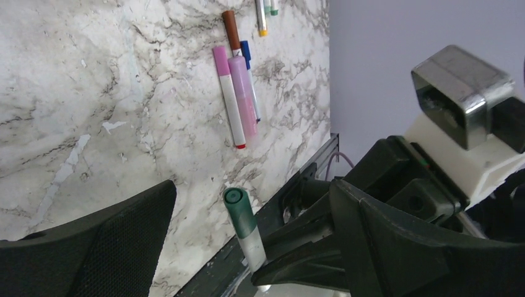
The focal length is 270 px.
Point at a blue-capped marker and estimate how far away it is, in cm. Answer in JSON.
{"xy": [245, 47], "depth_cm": 31.8}
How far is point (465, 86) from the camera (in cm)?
12.1
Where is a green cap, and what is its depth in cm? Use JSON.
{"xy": [236, 197], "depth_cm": 12.7}
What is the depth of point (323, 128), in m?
0.70
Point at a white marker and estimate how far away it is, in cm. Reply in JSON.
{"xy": [219, 49], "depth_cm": 28.2}
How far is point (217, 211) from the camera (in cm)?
31.7
